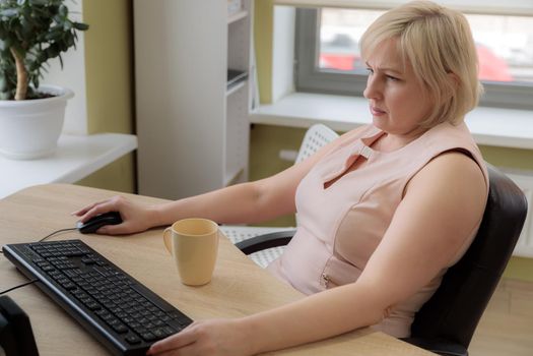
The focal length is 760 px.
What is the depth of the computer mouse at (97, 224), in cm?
155.0
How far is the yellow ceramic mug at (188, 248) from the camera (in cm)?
131.0
